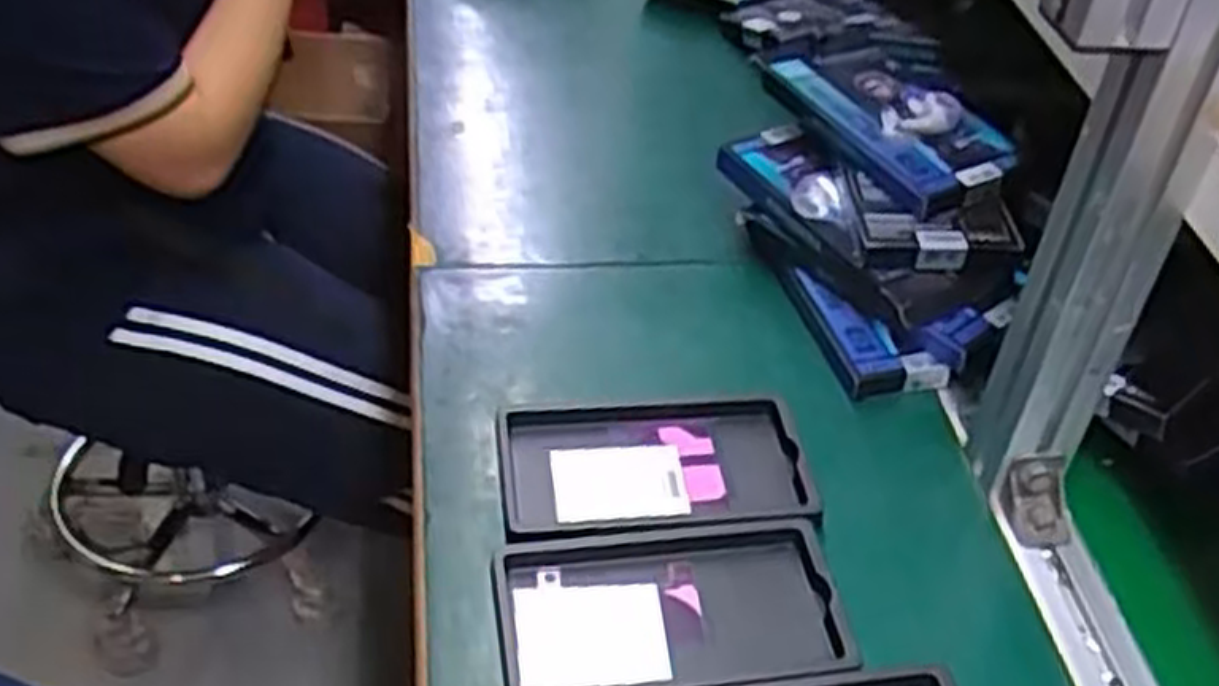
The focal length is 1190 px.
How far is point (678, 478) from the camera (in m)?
0.621
